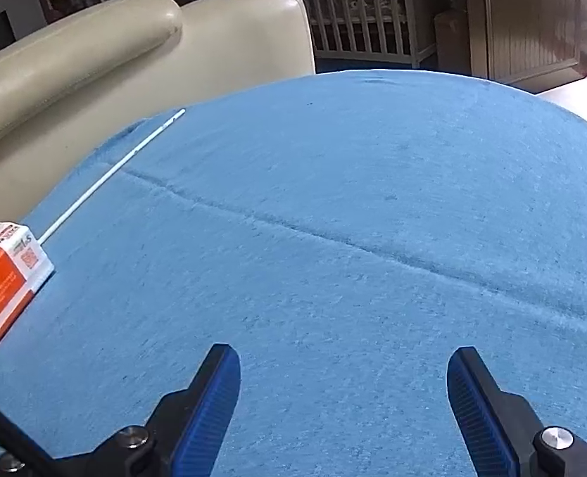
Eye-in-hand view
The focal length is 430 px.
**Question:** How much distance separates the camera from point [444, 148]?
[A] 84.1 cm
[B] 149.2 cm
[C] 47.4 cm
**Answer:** C

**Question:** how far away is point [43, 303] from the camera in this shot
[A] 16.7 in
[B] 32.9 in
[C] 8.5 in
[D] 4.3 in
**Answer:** A

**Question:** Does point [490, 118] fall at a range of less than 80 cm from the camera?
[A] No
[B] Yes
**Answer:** B

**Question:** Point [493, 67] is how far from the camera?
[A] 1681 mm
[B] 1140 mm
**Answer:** A

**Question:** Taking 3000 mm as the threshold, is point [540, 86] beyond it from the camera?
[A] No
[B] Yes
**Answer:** A

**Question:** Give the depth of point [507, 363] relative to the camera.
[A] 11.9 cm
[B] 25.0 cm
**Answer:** B

